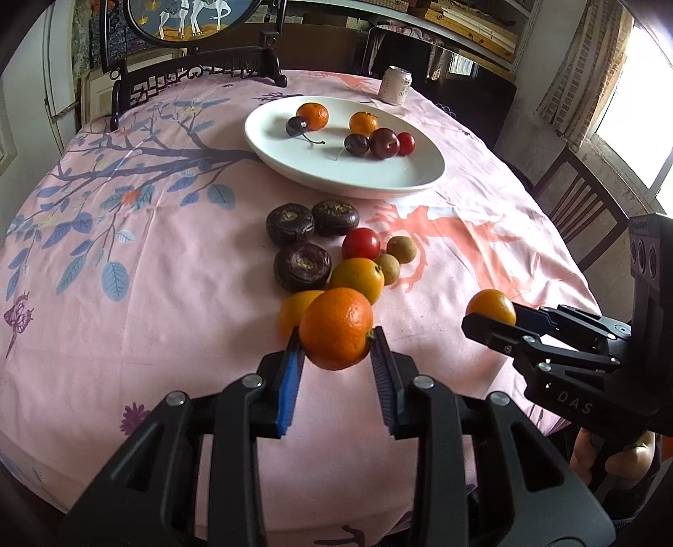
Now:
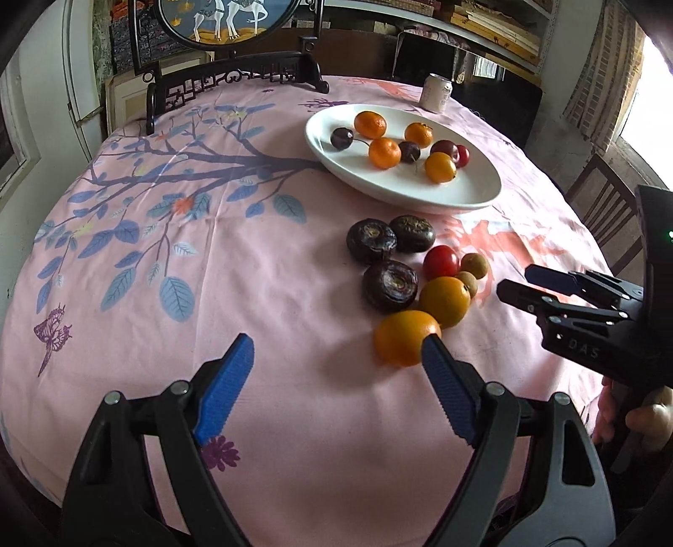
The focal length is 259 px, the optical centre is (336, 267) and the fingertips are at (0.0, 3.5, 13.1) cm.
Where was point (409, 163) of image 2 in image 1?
[347, 151]
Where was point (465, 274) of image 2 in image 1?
[385, 257]
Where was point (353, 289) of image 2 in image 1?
[266, 270]
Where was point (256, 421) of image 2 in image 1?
[168, 391]
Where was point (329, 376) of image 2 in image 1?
[236, 352]
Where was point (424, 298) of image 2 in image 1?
[333, 279]
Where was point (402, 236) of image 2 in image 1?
[321, 220]
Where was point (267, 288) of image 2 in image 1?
[190, 269]
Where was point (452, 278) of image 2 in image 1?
[365, 259]
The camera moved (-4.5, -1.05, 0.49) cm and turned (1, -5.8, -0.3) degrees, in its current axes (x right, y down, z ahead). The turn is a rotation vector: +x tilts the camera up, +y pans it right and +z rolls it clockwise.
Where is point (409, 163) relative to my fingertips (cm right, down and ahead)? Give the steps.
Same point in image 1: (347, 151)
Lens distortion: too large to triangulate
Depth ≈ 29.9 cm
Right of the camera ≈ 9.1 cm
Down from the camera ≈ -13.0 cm
Offset = (right, down, depth) - fingertips = (9.1, -13.0, 29.9) - (0.0, 3.5, 13.1) = (9.1, -16.5, 16.8) cm
Would closing now pinch that exact spot? no
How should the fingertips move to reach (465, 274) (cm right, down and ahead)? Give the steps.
Same point in image 1: (385, 257)
Lens distortion: too large to triangulate
Depth ≈ 18.7 cm
Right of the camera ≈ 10.2 cm
Down from the camera ≈ 0.6 cm
Offset = (right, down, depth) - fingertips = (10.2, 0.6, 18.7) - (0.0, 3.5, 13.1) = (10.2, -2.9, 5.6) cm
Would closing now pinch that exact spot? no
